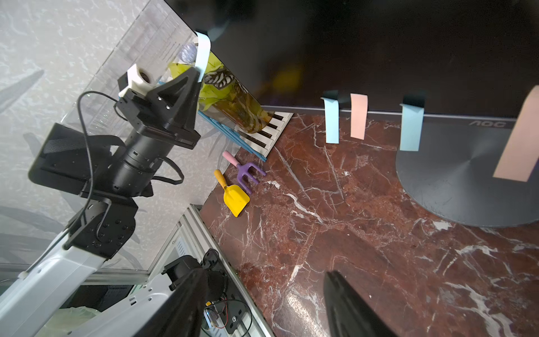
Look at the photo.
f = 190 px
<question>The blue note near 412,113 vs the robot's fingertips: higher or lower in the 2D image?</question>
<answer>The blue note near 412,113 is higher in the 2D image.</answer>
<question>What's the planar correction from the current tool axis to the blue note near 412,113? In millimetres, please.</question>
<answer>Move 166 millimetres to the right and 46 millimetres up.</answer>
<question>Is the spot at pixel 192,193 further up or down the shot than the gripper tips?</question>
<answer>The spot at pixel 192,193 is further up in the shot.</answer>
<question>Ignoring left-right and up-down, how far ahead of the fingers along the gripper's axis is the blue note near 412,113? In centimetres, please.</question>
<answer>I'd say 15.5 centimetres.</answer>
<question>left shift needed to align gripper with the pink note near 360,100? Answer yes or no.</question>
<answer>No.</answer>
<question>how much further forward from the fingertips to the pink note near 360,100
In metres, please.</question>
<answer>Looks like 0.187 metres.</answer>
